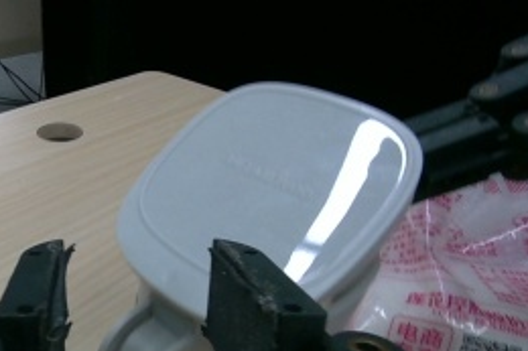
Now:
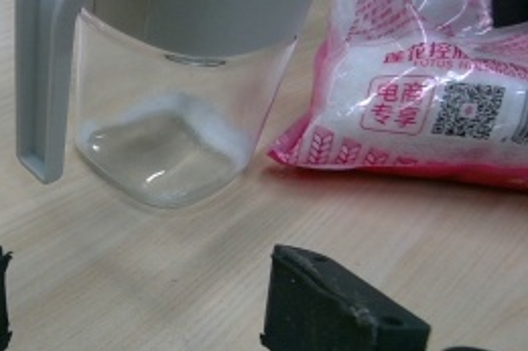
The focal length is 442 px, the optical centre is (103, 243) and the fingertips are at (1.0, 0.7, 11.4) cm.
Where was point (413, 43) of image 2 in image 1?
[432, 290]
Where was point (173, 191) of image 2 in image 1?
out of view
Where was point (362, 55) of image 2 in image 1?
[389, 287]
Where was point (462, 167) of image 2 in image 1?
out of view
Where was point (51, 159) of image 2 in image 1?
out of view
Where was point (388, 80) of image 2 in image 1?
[409, 320]
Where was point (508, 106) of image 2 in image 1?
out of view
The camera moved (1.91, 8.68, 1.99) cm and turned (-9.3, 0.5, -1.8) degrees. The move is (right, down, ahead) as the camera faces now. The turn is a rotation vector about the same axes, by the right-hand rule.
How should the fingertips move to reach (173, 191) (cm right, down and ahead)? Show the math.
Same point in image 1: out of view, so can't triangulate
Depth: about 18.7 cm
Right of the camera = (x - centre x) * depth / focal length = (173 - 103) * 18.7 / 442 = 3.0 cm
Down from the camera = (y - centre y) * depth / focal length = (191 - 243) * 18.7 / 442 = -2.2 cm
From the fingertips = (right, down, depth) - fingertips = (3.0, -2.2, 18.7) - (1.0, 0.7, 11.4) = (2.0, -2.9, 7.3) cm
Between the fingers? no
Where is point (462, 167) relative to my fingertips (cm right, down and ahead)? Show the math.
Same point in image 1: out of view, so can't triangulate
Depth: about 19.4 cm
Right of the camera: about 15.9 cm
Down from the camera: about -3.4 cm
From the fingertips = (right, down, depth) - fingertips = (15.9, -3.4, 19.4) - (1.0, 0.7, 11.4) = (14.9, -4.1, 8.0) cm
Between the fingers? no
